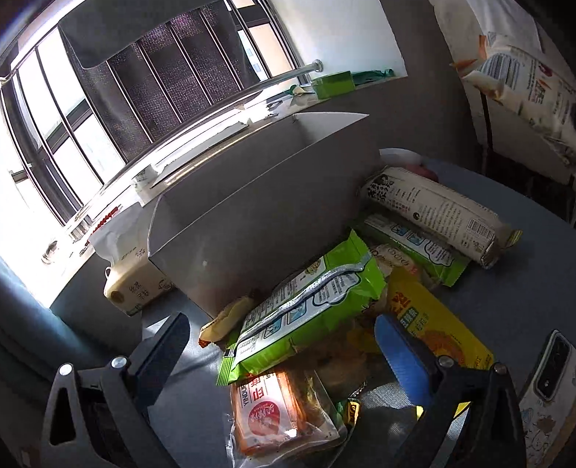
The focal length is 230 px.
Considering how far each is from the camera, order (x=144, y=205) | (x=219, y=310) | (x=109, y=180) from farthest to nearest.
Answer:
(x=109, y=180), (x=144, y=205), (x=219, y=310)

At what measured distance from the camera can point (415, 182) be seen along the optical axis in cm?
20.7

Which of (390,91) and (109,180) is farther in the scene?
(109,180)

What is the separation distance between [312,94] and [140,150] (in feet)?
2.04

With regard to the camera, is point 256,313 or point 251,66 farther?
point 251,66

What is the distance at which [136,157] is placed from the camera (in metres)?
0.64

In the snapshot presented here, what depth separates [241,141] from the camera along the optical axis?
367mm

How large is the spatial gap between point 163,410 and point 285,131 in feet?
1.54

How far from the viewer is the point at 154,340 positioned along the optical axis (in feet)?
0.24

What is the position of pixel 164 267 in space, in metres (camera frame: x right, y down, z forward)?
(-0.108, 0.028, 0.176)

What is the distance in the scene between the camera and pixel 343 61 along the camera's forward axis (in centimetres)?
65.9

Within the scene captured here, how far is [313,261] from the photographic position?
0.26 metres

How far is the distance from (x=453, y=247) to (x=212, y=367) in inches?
10.68

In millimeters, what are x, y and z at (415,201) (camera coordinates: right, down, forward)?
(127, -34, 198)

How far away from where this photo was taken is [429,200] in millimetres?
188

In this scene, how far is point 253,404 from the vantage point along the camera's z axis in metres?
0.12

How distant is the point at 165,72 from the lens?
55.9cm

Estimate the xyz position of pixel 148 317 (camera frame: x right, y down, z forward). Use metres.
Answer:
(-0.227, 0.131, 0.297)

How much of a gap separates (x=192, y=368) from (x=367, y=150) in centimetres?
32.9

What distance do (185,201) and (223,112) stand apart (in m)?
0.56

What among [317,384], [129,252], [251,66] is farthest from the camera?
[251,66]

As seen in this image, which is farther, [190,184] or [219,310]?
[190,184]

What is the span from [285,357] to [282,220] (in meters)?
0.13
